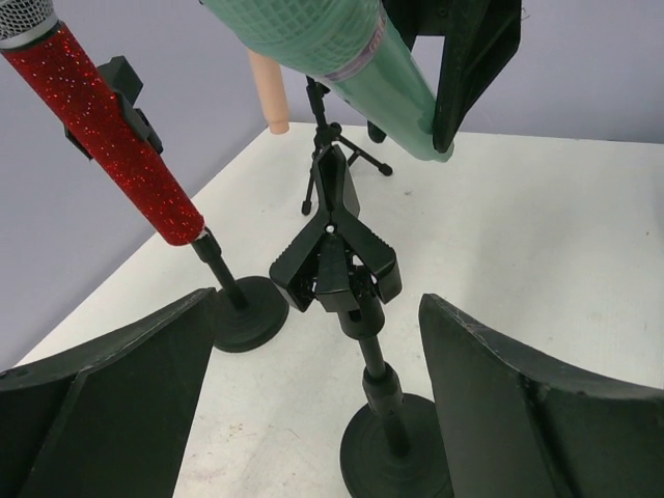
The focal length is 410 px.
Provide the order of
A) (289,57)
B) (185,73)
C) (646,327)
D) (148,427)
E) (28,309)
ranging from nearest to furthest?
(148,427) → (289,57) → (646,327) → (28,309) → (185,73)

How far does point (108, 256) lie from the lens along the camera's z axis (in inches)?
25.66

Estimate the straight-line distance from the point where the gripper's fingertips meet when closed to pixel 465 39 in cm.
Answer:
14.1

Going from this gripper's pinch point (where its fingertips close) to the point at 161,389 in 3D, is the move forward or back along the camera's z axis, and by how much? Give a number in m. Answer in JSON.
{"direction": "back", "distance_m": 0.045}

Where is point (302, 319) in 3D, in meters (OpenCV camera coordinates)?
(-0.033, 0.078, 0.491)

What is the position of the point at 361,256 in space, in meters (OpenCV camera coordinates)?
(0.012, 0.001, 0.161)

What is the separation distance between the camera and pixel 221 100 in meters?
0.787

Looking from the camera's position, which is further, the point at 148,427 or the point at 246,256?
the point at 246,256

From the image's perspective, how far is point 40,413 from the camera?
6.1 cm

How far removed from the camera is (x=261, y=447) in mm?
392

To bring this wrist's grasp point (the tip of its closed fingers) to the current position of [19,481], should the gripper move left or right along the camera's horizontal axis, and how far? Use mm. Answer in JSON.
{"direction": "left", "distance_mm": 42}

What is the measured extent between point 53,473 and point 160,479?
0.140 ft

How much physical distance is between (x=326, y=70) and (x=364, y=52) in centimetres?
1.4

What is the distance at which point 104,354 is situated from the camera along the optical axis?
86 mm

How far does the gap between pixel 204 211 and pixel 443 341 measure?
2.116 ft

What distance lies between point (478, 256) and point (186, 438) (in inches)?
17.42

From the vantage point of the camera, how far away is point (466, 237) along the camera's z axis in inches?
20.70

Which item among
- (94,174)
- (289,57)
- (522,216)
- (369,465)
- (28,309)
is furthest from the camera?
(94,174)

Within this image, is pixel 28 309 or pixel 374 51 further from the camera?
pixel 28 309

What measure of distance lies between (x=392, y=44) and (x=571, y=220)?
0.455 metres

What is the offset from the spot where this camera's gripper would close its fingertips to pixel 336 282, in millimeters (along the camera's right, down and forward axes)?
(8, -6, 10)

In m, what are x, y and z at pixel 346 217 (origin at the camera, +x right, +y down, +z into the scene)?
(0.007, -0.015, 0.174)

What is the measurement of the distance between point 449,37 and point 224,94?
68.7cm

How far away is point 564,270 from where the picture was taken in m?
0.457

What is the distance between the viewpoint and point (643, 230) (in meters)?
0.471

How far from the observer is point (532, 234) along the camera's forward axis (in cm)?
50.3

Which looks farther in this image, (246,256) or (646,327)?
(246,256)
